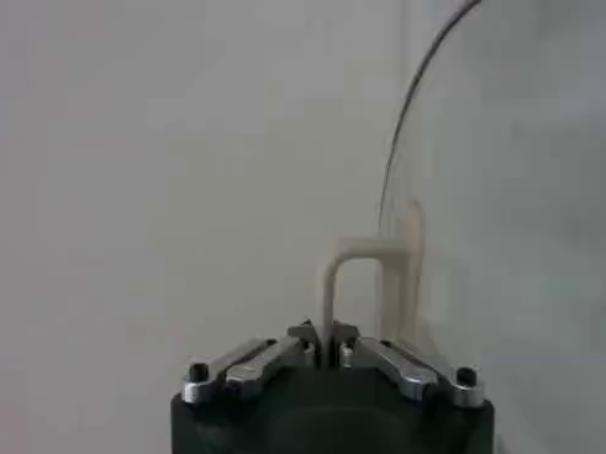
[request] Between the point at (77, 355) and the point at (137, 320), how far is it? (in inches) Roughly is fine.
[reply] roughly 4 inches
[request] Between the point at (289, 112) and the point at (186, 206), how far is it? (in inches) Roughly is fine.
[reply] roughly 6 inches
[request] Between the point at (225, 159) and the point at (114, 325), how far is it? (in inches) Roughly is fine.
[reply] roughly 10 inches
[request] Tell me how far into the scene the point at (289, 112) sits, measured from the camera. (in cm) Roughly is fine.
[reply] roughly 48 centimeters
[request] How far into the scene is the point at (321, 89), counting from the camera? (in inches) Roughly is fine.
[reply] roughly 19 inches
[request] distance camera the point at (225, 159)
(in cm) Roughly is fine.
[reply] roughly 48 centimeters
